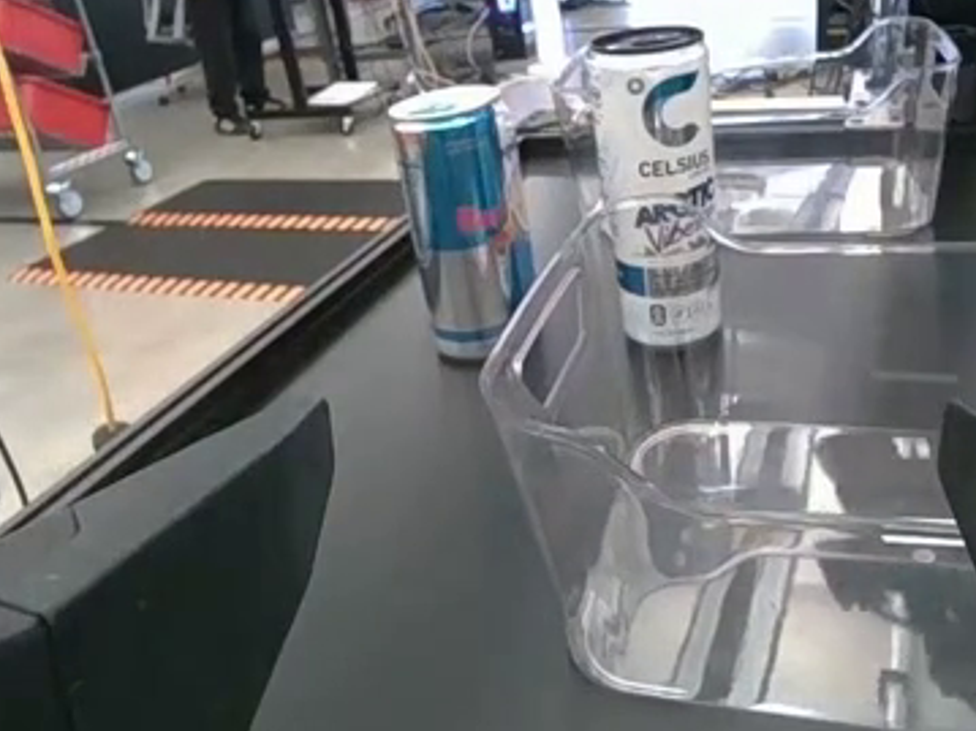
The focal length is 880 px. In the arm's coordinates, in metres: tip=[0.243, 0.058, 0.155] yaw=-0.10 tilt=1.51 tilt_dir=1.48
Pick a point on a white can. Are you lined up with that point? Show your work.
White can: pixel (659, 180)
Going straight down, the gripper lands: below the picture
Gap right in the picture ≈ 0.018 m
Gap up in the picture ≈ 0.260 m
Picture right, in the arm's axes = (cos(yaw), sin(yaw)) = (cos(-0.10), sin(-0.10)) = (0.995, -0.100)
Picture up, in the arm's axes = (-sin(yaw), cos(yaw)) = (0.100, 0.995)
Move = gap right × picture right + gap up × picture up = 0.018 × (0.995, -0.100) + 0.260 × (0.100, 0.995) = (0.044, 0.257) m
Target = tip + move = (0.243, 0.058) + (0.044, 0.257) = (0.287, 0.315) m
Length of the move = √(0.044² + 0.257²) = 0.261 m
Lined up (within 0.02 m)? 0.261 ≥ 0.02, so no
